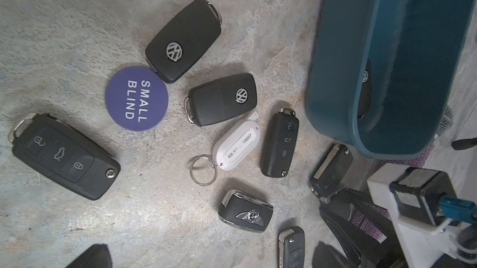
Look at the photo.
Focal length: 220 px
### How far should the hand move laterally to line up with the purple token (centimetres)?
Left 5.8cm

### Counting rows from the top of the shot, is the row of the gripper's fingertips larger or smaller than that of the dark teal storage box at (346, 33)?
Larger

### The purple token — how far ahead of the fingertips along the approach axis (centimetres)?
Approximately 9.9cm

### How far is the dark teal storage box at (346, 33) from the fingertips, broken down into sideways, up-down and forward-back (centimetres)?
Right 11.9cm, up 6.9cm, forward 14.9cm

